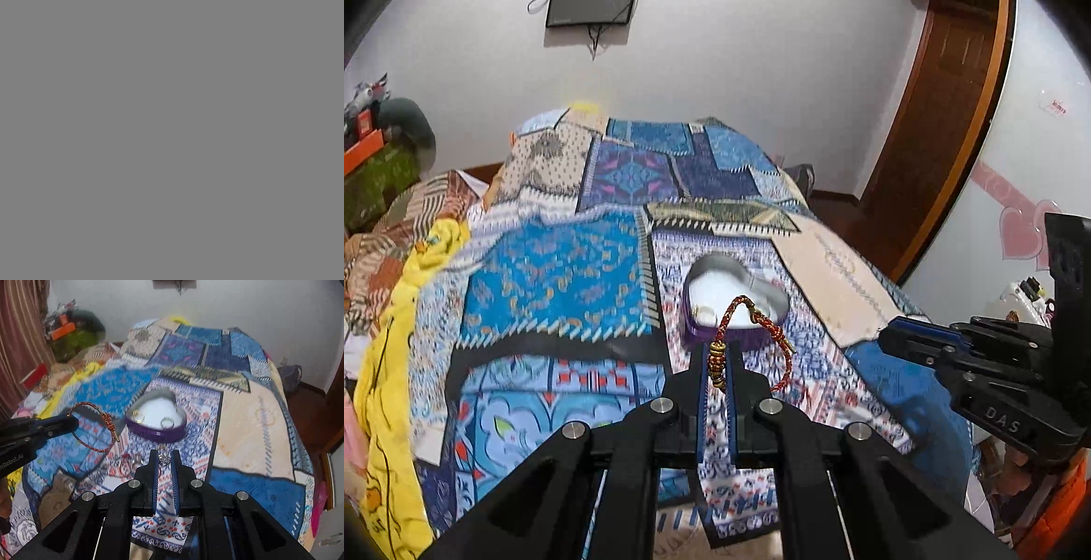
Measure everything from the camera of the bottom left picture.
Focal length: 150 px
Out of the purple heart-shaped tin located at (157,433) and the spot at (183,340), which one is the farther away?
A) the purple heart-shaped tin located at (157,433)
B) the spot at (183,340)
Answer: B) the spot at (183,340)
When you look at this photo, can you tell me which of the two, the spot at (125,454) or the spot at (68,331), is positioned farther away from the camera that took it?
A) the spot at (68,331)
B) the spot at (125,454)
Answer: A) the spot at (68,331)
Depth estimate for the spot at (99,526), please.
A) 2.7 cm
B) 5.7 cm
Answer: B) 5.7 cm
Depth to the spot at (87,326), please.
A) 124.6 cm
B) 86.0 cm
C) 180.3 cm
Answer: A) 124.6 cm
